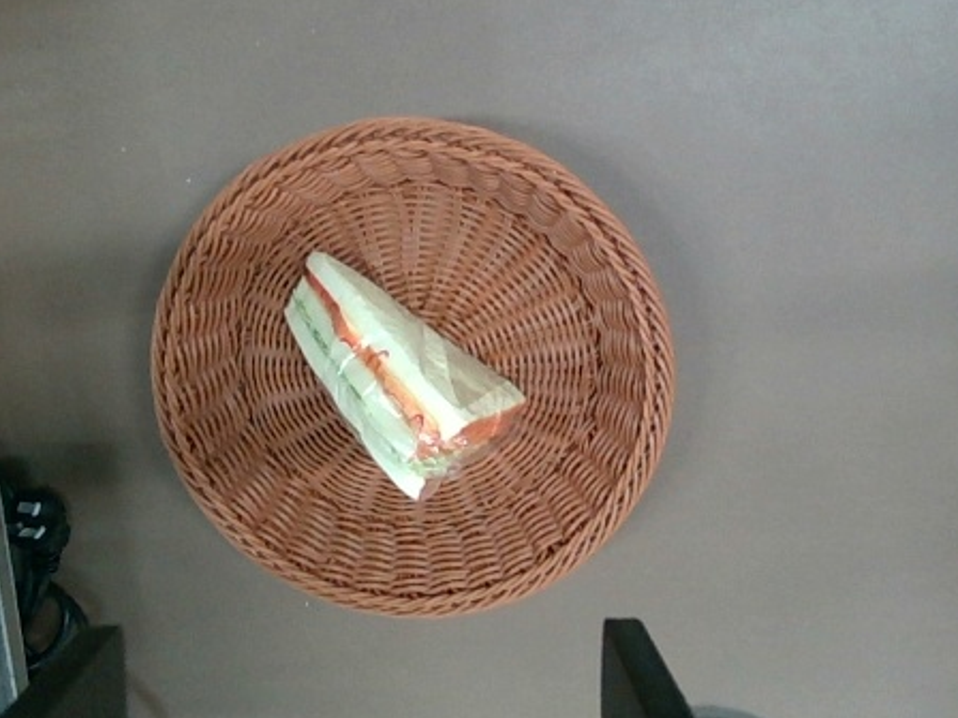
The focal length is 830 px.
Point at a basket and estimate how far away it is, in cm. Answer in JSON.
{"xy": [595, 419], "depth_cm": 50.4}
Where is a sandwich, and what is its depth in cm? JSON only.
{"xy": [398, 375], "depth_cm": 41.3}
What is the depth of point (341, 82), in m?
0.479
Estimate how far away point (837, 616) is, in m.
0.552
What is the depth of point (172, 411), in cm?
46.7
